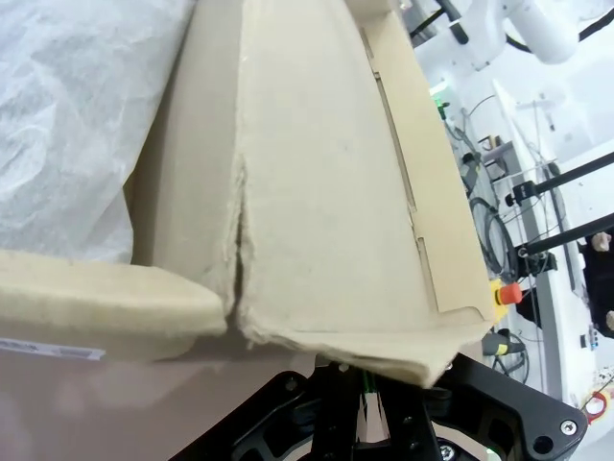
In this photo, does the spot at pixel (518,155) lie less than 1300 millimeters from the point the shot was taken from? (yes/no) yes
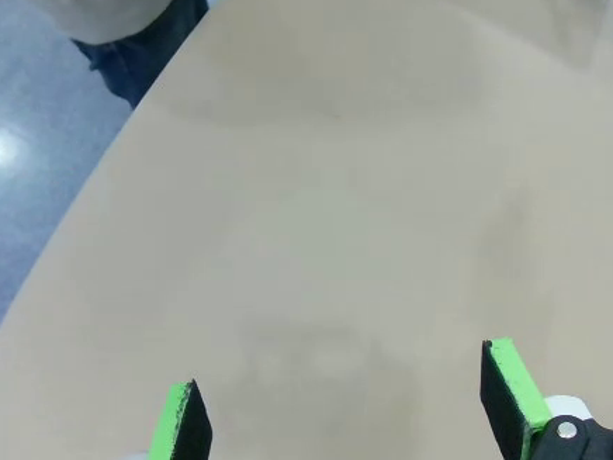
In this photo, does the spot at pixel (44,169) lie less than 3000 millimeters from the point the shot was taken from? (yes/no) yes
